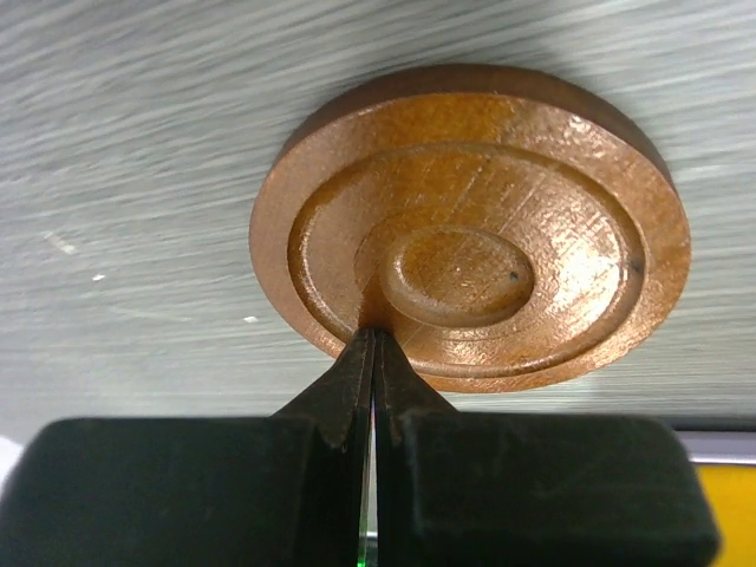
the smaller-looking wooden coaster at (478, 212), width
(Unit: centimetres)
10.1 centimetres
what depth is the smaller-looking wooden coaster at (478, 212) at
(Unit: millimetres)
105 millimetres
